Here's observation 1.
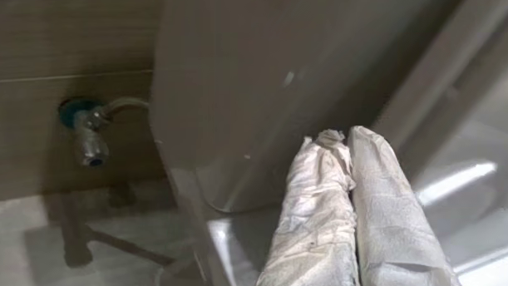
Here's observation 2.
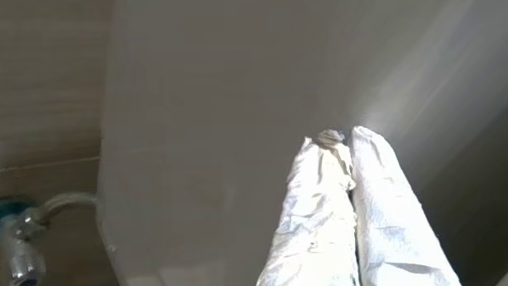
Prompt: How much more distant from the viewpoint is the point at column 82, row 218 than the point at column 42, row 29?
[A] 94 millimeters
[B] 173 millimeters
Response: B

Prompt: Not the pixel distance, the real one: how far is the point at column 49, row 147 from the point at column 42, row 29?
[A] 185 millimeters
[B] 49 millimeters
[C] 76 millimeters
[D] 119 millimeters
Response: D

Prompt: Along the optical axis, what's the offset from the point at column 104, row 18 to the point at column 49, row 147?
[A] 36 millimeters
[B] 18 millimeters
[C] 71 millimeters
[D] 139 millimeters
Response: C

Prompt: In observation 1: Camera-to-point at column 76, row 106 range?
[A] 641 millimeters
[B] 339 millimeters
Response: A

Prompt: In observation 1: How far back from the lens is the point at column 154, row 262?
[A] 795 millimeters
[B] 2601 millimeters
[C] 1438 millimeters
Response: A

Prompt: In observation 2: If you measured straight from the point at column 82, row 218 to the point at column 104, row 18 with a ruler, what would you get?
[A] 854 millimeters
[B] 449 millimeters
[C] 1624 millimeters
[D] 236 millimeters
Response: D

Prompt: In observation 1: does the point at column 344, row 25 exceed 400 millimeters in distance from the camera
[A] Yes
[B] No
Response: B

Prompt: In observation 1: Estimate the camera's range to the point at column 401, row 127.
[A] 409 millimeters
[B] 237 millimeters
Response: B

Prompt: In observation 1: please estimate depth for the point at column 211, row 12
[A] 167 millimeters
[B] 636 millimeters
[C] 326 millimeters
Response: C

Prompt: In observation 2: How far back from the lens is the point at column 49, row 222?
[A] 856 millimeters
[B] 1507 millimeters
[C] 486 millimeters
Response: C

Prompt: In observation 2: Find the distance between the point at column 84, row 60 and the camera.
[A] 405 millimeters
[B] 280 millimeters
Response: A

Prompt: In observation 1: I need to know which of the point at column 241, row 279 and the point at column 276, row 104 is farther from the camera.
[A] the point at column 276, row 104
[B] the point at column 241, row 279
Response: B

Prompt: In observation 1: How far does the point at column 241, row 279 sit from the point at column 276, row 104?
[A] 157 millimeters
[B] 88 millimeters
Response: A

